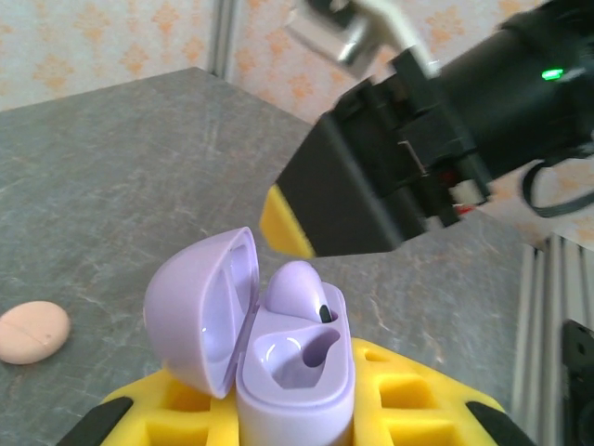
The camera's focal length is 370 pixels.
Is the spot at pixel (x=129, y=341) in excess of 0.22 m from the lens? Return a boolean.
Answer:
True
Say which is nearer to the lens: the spot at pixel (x=113, y=244) or the spot at pixel (x=140, y=372).
Answer:
The spot at pixel (x=140, y=372).
i need the depth for the spot at pixel (x=174, y=320)
Report lengths in m.
Answer:
Approx. 0.057 m.
Give an estimate of the distance between the spot at pixel (x=173, y=101) and the spot at pixel (x=18, y=386). Report lengths in m.
Answer:
Approx. 0.492 m.
Please tell me the depth of the spot at pixel (x=173, y=101) as seen from the camera. Report lengths in m.
Answer:
Approx. 0.627 m.
I'd like to know the distance between the spot at pixel (x=113, y=244) and the spot at pixel (x=140, y=372). Report lengths in m.
Answer:
Approx. 0.143 m.
